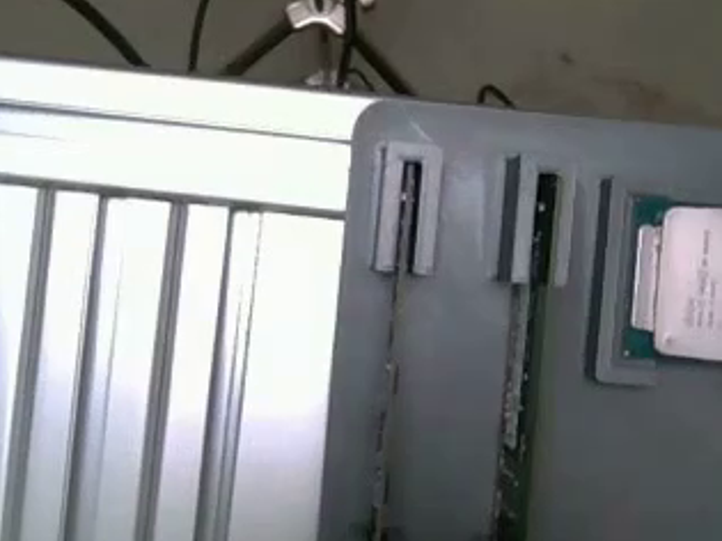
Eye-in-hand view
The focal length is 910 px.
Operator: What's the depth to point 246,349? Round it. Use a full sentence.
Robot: The image puts point 246,349 at a depth of 27 cm.
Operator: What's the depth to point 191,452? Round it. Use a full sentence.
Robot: The image puts point 191,452 at a depth of 27 cm.
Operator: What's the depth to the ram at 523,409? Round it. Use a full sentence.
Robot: The image puts the ram at 523,409 at a depth of 25 cm.
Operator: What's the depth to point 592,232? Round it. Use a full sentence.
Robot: The image puts point 592,232 at a depth of 26 cm.
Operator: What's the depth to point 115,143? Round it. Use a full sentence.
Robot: The image puts point 115,143 at a depth of 27 cm.
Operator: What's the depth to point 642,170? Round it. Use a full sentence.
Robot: The image puts point 642,170 at a depth of 26 cm.
